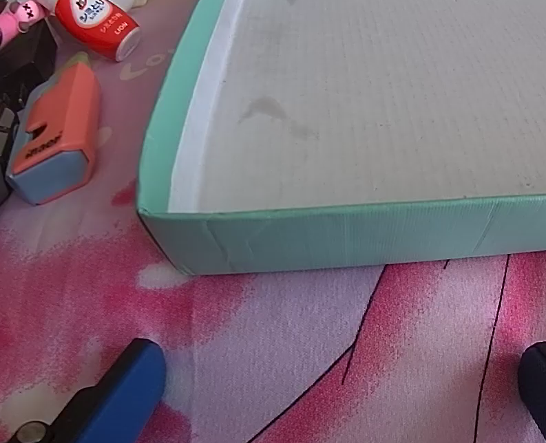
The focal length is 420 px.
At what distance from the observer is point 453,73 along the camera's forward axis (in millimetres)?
156

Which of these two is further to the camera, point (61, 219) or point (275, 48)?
point (275, 48)

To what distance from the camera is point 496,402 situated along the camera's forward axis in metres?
0.089

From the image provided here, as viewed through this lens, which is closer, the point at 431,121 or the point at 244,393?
the point at 244,393

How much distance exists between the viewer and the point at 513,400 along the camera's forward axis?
0.088m

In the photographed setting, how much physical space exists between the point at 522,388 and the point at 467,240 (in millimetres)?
42

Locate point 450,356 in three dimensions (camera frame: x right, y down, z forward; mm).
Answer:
(45, 35, 99)

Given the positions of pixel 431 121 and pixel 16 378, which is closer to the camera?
pixel 16 378

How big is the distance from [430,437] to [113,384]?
0.075 m

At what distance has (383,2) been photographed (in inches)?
7.75

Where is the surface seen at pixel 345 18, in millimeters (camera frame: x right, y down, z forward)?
(33, -101, 190)

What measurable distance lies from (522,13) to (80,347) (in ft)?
0.830

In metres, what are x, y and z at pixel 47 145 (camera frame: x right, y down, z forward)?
(-0.084, -0.027, 0.139)

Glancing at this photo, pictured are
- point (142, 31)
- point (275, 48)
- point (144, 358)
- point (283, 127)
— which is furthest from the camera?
point (142, 31)

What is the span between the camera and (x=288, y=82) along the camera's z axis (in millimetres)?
165

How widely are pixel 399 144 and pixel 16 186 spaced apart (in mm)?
144

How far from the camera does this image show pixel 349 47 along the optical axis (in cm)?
17.5

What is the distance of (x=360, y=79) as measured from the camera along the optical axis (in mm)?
160

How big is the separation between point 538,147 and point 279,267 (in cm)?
10.1

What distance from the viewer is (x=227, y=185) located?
5.49 inches

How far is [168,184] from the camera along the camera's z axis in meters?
0.121

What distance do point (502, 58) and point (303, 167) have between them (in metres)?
0.109

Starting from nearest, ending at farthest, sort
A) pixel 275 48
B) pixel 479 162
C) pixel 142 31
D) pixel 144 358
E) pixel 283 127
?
pixel 144 358 < pixel 479 162 < pixel 283 127 < pixel 275 48 < pixel 142 31
